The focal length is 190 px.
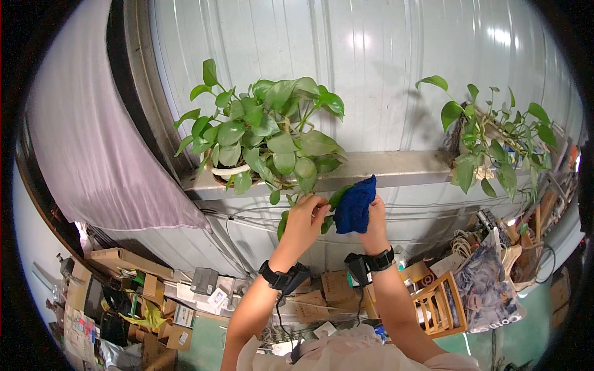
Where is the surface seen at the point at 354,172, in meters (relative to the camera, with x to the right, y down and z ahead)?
(0.116, -0.038, 0.427)

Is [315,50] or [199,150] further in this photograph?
[315,50]

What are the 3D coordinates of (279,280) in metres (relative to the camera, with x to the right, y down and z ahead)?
(-0.042, 0.158, 0.302)

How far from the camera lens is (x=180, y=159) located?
1.639ft

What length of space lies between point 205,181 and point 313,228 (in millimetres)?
309

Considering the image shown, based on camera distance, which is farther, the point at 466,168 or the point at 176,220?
the point at 176,220

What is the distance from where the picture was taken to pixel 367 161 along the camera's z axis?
1.482 ft

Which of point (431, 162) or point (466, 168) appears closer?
point (466, 168)

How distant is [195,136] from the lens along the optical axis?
26.0cm

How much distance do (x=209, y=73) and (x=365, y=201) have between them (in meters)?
0.316

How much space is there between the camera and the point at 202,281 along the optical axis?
0.985 m

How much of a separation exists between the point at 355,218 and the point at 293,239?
0.386 feet

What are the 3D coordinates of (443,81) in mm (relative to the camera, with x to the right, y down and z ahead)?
(265, -205, 245)

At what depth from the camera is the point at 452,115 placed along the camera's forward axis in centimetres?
25.4

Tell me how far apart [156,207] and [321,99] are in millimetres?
580

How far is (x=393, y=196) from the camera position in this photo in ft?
2.045

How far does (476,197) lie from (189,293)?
184.5cm

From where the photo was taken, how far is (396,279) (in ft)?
1.032

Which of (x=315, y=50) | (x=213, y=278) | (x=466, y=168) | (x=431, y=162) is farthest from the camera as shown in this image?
(x=213, y=278)

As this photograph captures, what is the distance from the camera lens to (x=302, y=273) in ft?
1.147

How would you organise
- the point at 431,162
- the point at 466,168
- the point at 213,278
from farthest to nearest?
the point at 213,278 > the point at 431,162 > the point at 466,168

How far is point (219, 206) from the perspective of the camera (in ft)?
2.050

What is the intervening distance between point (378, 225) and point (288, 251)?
0.552ft
